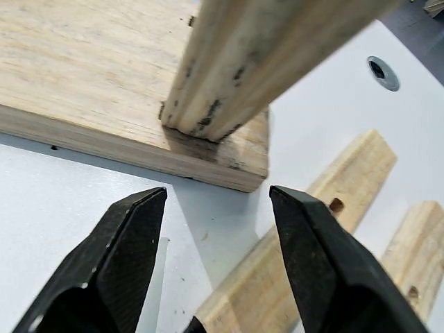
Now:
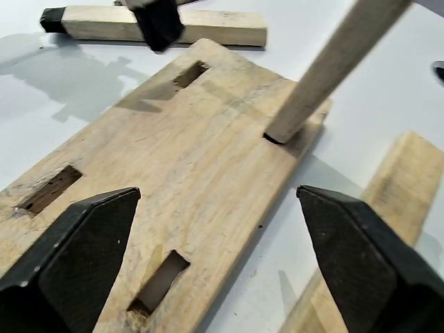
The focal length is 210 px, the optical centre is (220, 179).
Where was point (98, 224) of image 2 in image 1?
on the gripper
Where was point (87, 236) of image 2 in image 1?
on the gripper
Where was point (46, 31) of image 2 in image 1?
out of view
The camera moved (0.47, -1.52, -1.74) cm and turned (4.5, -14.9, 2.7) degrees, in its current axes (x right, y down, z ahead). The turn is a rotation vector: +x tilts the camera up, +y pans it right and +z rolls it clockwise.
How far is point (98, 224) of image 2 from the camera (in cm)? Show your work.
In image 1: it moves with the camera, so can't triangulate
Depth ~ 6.8 cm
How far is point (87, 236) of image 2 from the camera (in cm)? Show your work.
In image 1: it moves with the camera, so can't triangulate
Depth ~ 6.3 cm
